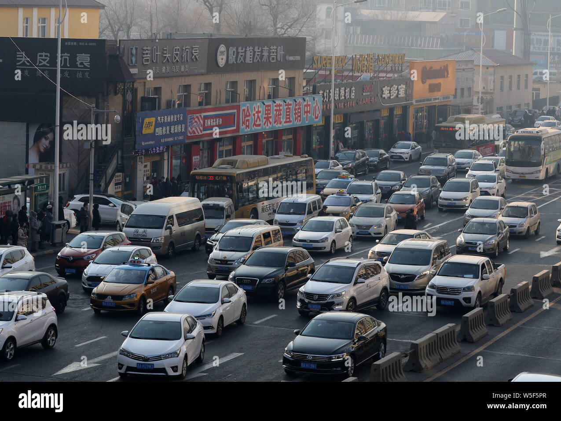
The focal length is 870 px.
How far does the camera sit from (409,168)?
211 ft

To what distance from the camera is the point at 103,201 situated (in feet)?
137

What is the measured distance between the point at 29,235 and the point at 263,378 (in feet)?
61.2

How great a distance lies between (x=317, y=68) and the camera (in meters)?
76.9

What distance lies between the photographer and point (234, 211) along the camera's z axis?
39.2 meters

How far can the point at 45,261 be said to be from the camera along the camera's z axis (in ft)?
111

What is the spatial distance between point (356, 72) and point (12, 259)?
54.5m

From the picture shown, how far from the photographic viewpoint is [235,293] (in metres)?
24.5

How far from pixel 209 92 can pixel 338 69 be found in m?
21.8

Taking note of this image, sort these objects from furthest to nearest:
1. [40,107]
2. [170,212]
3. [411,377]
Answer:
[40,107] → [170,212] → [411,377]

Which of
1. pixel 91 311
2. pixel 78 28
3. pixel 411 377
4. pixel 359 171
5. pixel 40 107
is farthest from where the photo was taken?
pixel 78 28

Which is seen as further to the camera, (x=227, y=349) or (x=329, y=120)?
(x=329, y=120)

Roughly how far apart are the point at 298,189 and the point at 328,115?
23399 millimetres

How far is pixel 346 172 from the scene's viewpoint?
52397 mm

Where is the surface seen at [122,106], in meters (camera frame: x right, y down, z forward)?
(-8.39, -5.52, 46.43)

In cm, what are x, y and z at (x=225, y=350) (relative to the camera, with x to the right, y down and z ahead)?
(-141, 354, 2211)

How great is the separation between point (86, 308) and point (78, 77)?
21621 millimetres

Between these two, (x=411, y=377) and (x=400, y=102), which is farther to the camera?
(x=400, y=102)

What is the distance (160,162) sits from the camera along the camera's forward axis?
49.9 meters

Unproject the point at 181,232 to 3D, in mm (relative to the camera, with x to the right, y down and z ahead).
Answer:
(-4058, 889, 35572)

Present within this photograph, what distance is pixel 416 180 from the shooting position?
48.0 metres

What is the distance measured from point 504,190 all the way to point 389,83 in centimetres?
2722

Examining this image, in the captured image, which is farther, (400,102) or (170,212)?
(400,102)
